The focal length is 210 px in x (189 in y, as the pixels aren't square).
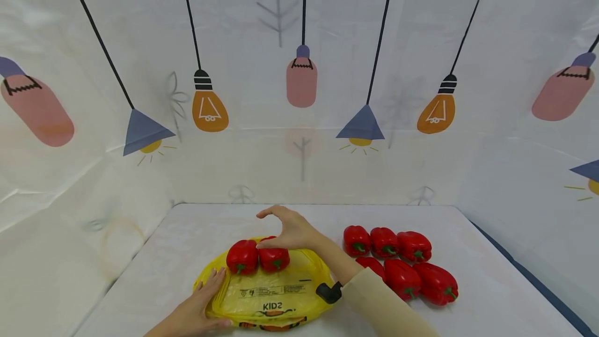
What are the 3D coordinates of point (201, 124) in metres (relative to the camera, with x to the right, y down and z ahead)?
(-0.270, -0.137, 0.591)

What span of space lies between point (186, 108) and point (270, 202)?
41.6cm

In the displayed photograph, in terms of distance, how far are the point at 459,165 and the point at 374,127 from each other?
0.31 meters

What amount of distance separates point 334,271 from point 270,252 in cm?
17.7

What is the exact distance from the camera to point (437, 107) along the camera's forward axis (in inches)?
22.83

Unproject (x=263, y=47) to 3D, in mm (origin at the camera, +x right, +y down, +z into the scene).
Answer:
(-83, -312, 492)

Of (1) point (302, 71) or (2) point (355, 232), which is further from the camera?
(2) point (355, 232)

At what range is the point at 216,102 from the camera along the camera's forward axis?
0.56 metres

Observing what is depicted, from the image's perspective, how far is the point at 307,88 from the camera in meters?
0.54

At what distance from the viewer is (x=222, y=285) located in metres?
0.47

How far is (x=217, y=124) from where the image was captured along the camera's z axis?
0.59 meters

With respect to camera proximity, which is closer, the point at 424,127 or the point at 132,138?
the point at 132,138

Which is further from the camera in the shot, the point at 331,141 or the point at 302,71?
the point at 331,141

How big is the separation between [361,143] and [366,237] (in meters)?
0.29

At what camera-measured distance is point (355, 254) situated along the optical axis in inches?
22.14

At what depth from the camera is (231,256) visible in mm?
508

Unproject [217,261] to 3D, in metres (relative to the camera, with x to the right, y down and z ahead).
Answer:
(-0.201, 0.251, 0.524)

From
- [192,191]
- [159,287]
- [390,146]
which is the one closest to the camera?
[159,287]

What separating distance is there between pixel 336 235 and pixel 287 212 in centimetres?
28.0

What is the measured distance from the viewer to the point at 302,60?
1.661 feet

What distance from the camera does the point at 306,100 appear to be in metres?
0.56

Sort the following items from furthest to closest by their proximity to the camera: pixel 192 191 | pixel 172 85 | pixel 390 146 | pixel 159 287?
1. pixel 192 191
2. pixel 390 146
3. pixel 172 85
4. pixel 159 287

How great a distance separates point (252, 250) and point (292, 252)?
0.12m
